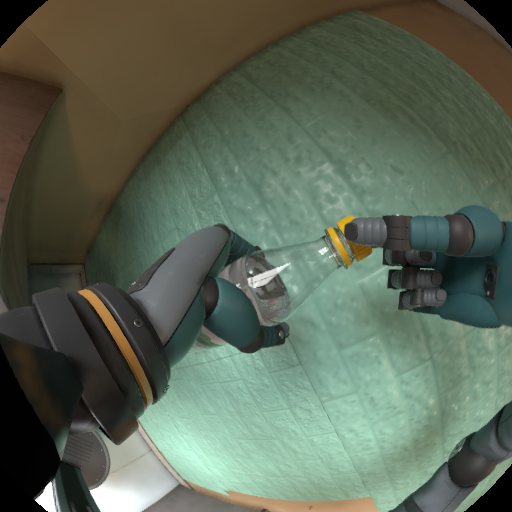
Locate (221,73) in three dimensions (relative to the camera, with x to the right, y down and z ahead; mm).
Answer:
(-111, -585, 441)

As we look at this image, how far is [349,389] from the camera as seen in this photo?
11.68 inches

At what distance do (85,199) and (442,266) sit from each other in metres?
1.029

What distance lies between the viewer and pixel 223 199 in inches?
16.95

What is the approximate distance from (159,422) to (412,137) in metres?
1.272

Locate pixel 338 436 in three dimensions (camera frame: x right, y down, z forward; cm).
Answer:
(18.9, 41.4, 29.3)

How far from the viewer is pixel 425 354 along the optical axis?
0.772 ft

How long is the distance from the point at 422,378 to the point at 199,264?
433 mm

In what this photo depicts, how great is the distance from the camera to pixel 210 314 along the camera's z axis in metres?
0.097

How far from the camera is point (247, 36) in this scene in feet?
1.085

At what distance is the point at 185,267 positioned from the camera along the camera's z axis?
0.092 meters

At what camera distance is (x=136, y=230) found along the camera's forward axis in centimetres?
60.3

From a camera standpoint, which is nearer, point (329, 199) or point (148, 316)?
point (148, 316)

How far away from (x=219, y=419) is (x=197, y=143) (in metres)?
0.799

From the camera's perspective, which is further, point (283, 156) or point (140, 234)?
point (140, 234)

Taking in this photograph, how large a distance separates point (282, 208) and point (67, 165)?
0.749 m

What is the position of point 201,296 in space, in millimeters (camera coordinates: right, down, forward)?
(-26, 19, 90)

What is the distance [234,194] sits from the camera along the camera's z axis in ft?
1.370

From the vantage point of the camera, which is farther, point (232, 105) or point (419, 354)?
point (232, 105)

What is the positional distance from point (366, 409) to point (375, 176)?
45.3cm

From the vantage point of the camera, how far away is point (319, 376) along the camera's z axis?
326 mm

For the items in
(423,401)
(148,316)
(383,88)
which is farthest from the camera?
(383,88)

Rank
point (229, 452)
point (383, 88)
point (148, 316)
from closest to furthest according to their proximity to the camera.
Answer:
point (148, 316)
point (383, 88)
point (229, 452)
